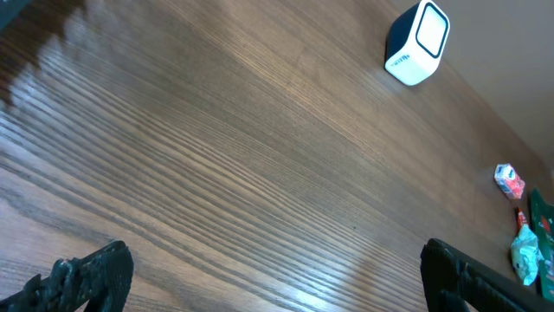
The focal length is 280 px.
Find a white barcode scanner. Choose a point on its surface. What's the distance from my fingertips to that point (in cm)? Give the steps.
Where the fingertips would meet: pixel (274, 256), depth ≈ 9.5 cm
White barcode scanner: pixel (418, 33), depth ≈ 48.4 cm
Forward = object depth − fingertip depth = 48.4 − 9.5 = 38.9 cm
Right of the fingertips ≈ 24.6 cm
Down from the fingertips ≈ -24.8 cm
Total distance = √(forward² + right² + down²) = √(38.9² + 24.6² + (-24.8)²) = 52.3 cm
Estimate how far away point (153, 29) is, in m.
0.303
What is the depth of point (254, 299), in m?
0.287
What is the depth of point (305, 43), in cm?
42.6
